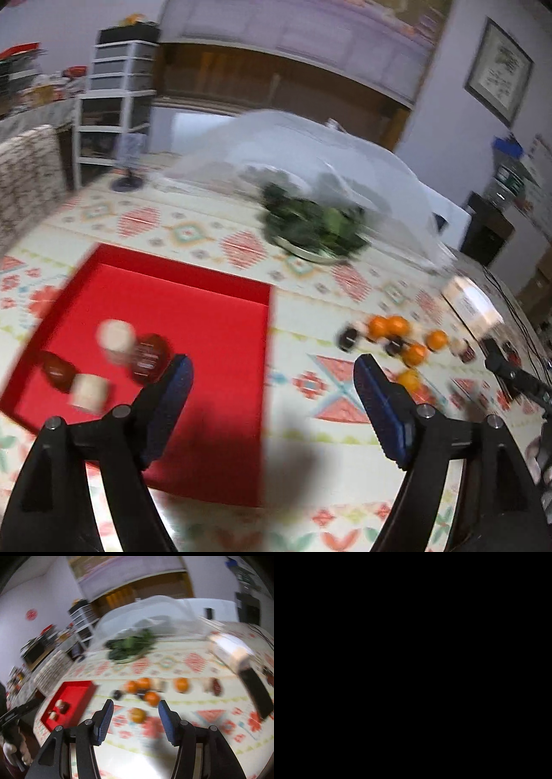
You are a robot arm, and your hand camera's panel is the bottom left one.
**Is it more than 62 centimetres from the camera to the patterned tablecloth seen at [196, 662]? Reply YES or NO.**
NO.

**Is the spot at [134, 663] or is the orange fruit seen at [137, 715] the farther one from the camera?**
The spot at [134, 663], by depth.

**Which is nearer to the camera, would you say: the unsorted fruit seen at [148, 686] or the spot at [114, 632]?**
Looks like the unsorted fruit seen at [148, 686].

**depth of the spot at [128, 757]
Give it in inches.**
It's about 6.3 inches away.

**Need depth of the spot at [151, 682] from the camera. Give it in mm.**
That's 249 millimetres.

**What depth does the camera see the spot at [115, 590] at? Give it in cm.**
Roughly 121.0 centimetres.

